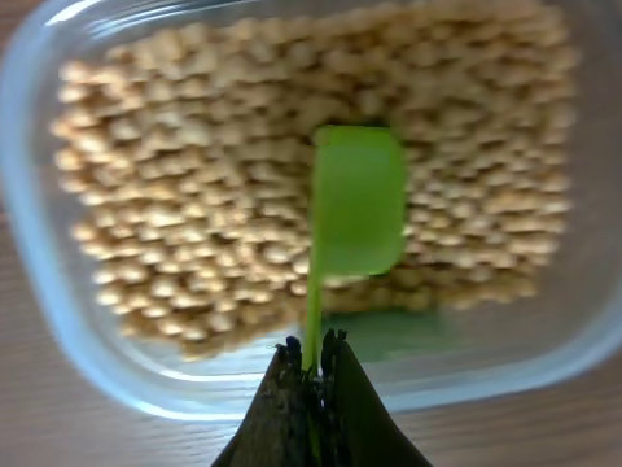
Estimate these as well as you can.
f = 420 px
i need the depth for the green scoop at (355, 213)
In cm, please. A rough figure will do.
about 11cm

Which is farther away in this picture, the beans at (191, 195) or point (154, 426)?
point (154, 426)

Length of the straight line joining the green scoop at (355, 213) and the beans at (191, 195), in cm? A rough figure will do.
about 5cm

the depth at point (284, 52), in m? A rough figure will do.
about 0.11m

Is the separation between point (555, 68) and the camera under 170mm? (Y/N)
Y

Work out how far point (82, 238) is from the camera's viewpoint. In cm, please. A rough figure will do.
about 11cm

